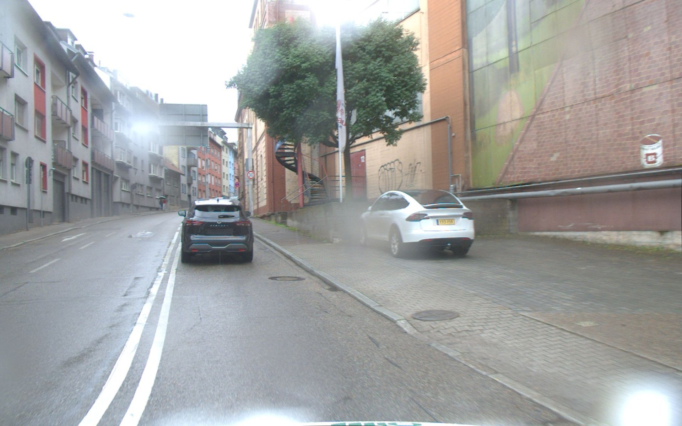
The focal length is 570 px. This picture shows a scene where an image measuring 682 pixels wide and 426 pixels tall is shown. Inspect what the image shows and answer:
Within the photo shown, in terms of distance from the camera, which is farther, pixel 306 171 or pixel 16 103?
pixel 306 171

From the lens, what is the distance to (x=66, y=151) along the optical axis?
128 ft

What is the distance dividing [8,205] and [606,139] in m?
24.9

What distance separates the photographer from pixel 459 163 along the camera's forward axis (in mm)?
23894

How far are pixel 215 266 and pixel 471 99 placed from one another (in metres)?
13.4

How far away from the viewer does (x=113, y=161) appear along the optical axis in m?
55.6

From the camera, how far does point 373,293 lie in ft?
33.7

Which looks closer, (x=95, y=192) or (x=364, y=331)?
(x=364, y=331)

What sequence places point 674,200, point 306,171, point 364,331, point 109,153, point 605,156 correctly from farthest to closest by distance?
point 109,153 → point 306,171 → point 605,156 → point 674,200 → point 364,331

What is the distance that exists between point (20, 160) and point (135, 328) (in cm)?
2473

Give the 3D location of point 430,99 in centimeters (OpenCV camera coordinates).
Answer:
(378, -471, 2581)

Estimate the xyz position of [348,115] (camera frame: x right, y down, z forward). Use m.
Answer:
(0.09, -3.58, 22.97)

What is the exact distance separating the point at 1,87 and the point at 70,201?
13.8 m

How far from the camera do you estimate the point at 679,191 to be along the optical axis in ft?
50.3

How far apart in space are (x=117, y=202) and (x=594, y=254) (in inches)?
2042

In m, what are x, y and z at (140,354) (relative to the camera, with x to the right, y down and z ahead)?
(-2.25, 1.51, 6.24)

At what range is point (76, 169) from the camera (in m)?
42.3

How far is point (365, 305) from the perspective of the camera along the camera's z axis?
9.25 metres

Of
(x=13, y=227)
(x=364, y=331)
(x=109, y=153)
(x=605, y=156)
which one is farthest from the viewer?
(x=109, y=153)

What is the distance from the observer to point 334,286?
1120cm

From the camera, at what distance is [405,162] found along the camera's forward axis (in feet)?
91.3

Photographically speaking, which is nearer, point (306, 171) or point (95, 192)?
point (306, 171)

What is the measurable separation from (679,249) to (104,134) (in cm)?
4766
